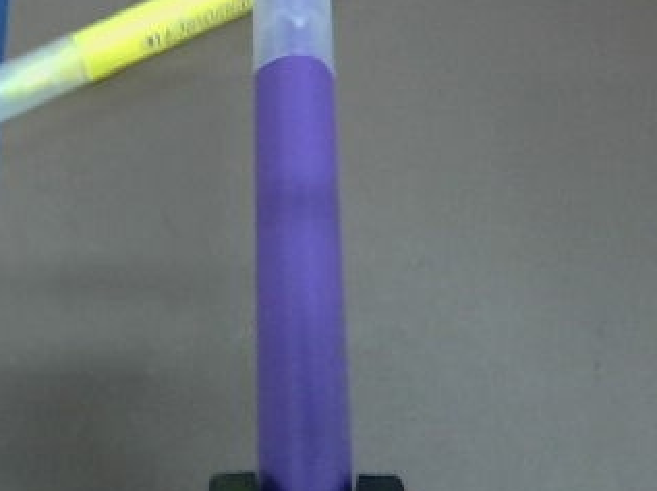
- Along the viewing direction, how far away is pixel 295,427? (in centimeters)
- Approx. 15.4 centimeters
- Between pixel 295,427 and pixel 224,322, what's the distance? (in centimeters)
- Approx. 13.0 centimeters
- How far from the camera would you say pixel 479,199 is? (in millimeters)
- Approx. 302 millimeters
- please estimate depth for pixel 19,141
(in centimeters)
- Approx. 28.4 centimeters
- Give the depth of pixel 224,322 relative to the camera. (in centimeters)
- Approx. 28.1 centimeters
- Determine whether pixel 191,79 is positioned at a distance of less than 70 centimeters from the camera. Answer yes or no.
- Yes
